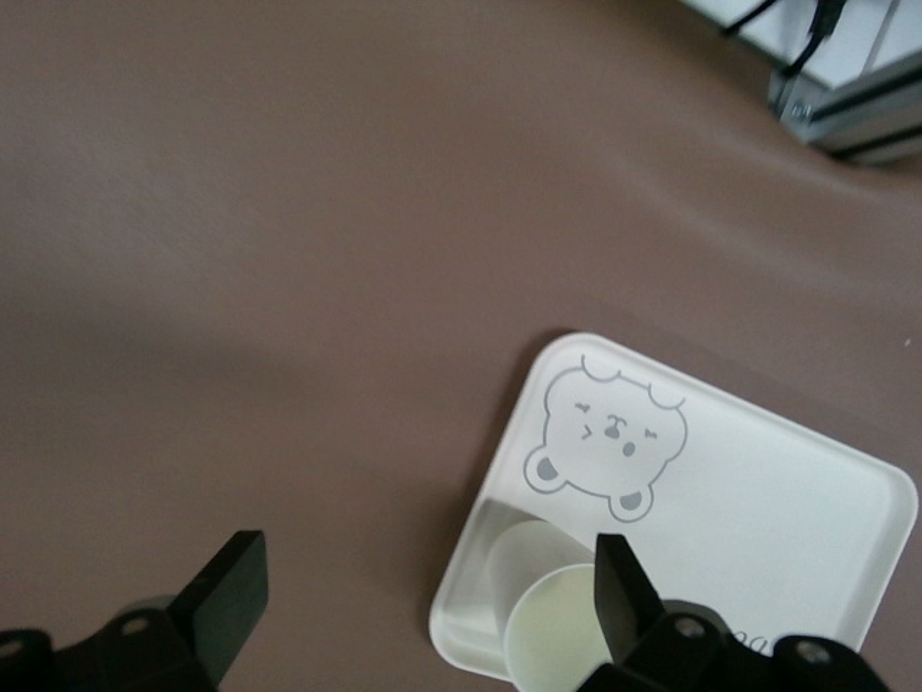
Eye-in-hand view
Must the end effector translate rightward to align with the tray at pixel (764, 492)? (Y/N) Y
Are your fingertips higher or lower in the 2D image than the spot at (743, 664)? higher
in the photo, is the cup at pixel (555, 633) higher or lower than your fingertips lower
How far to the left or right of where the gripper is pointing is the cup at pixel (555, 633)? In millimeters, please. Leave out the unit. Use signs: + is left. -53
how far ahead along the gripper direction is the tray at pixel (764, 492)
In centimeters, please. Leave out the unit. 21.2
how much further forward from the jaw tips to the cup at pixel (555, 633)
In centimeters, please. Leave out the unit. 9.6
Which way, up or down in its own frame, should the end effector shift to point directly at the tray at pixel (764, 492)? down
